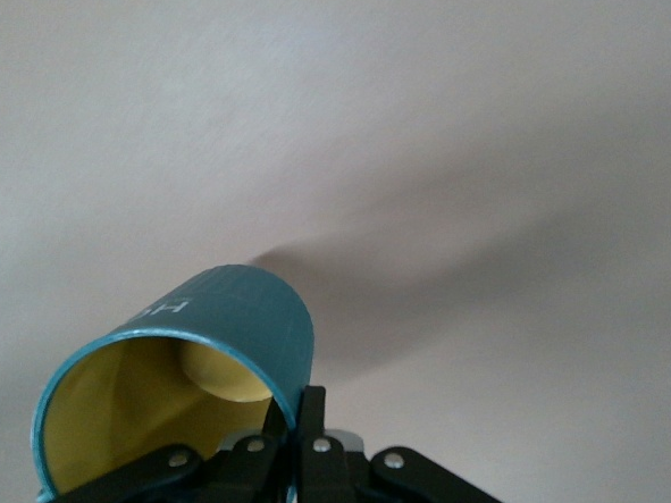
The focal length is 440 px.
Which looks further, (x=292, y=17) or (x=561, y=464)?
(x=561, y=464)

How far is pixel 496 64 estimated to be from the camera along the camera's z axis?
22.9 centimetres

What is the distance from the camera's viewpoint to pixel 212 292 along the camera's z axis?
151mm

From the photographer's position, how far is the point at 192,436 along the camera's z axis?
188 millimetres

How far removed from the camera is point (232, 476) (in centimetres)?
10.3

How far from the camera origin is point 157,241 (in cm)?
27.1

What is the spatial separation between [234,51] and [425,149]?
11.7 centimetres

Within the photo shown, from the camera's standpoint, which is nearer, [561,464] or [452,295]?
[452,295]

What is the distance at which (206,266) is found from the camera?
0.897ft

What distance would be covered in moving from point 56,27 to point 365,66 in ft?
0.566

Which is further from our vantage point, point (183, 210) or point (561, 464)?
point (561, 464)

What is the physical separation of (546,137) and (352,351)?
0.554 ft

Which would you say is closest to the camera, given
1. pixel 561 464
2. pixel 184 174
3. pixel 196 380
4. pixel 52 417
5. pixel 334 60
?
pixel 52 417

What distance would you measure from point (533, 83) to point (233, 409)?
226 millimetres

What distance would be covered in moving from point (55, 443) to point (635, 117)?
0.964ft

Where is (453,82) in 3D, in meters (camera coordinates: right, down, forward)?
(0.063, -0.090, 0.233)

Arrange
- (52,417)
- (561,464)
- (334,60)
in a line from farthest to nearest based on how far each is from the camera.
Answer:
(561,464), (334,60), (52,417)

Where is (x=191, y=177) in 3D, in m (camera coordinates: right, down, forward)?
(-0.085, -0.044, 0.258)

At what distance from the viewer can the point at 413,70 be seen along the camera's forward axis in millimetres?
233

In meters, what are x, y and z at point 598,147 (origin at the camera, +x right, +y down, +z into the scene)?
(0.142, -0.056, 0.237)

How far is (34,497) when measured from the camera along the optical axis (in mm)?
338

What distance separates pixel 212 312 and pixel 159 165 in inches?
6.09

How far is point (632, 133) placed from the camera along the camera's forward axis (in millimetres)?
233
